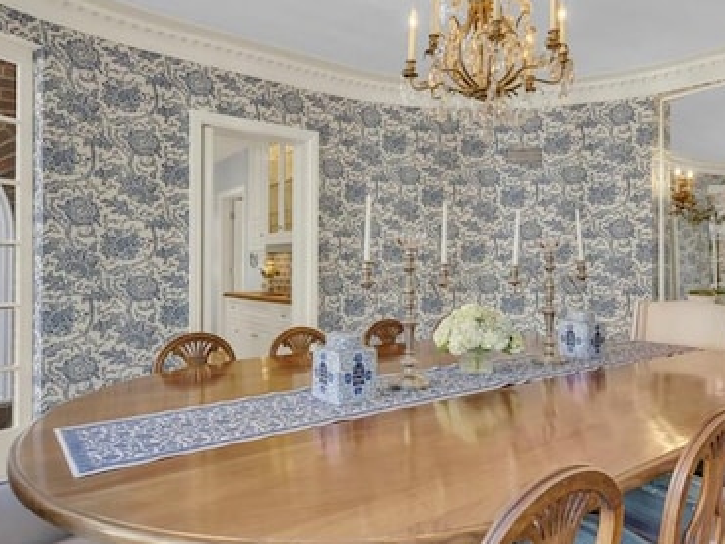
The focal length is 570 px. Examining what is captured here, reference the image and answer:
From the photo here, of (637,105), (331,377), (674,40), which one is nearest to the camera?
(331,377)

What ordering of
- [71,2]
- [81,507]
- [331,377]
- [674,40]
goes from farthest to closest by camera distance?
1. [674,40]
2. [71,2]
3. [331,377]
4. [81,507]

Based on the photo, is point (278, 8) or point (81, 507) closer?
point (81, 507)

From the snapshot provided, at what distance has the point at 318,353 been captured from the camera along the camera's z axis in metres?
1.67

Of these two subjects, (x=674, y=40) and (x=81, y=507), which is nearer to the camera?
(x=81, y=507)

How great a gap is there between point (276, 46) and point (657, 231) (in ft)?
9.61

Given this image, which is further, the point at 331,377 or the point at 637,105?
the point at 637,105

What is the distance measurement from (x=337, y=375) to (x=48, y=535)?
832 millimetres

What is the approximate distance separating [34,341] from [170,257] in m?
0.86

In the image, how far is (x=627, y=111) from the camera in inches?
166

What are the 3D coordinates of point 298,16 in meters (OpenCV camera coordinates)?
(-0.36, -1.43, 3.18)

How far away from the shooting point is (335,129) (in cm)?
415

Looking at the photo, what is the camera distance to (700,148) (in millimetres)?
4129

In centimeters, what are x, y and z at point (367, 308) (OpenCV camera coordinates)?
(3, 28, 431)

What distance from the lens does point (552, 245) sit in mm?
2064

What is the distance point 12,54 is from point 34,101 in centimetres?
24

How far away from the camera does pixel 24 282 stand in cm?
287

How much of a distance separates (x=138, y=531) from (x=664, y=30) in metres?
3.75

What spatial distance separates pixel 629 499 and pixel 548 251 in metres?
0.86

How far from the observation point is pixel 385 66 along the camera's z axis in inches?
157

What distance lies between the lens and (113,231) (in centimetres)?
313

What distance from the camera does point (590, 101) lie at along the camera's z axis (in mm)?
4332

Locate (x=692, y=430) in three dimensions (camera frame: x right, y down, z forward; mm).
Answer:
(824, 398, 1455)
